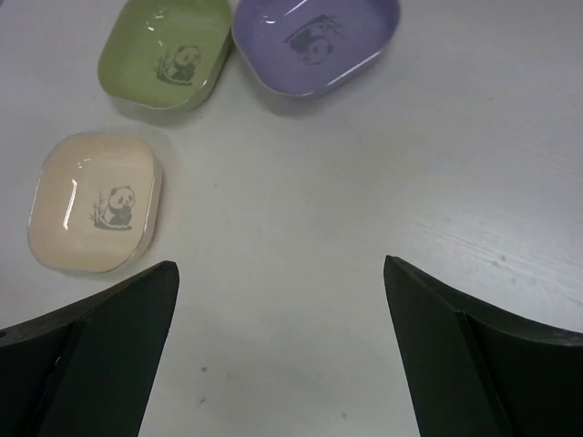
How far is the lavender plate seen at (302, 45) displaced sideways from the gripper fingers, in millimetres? 16 mm right, approximately.
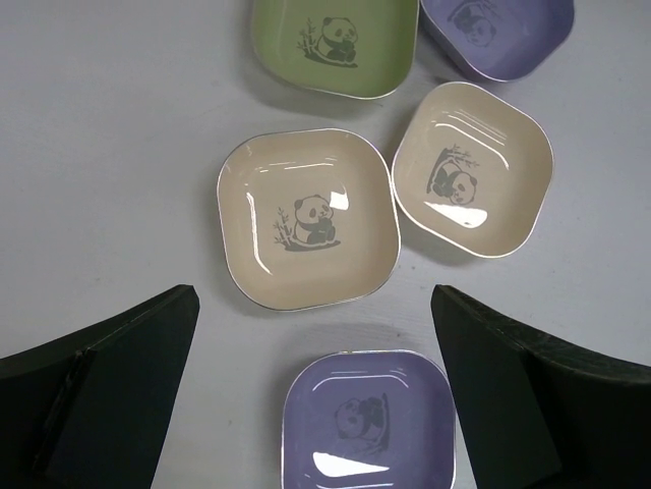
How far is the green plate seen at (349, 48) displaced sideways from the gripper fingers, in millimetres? 27 mm right, approximately.
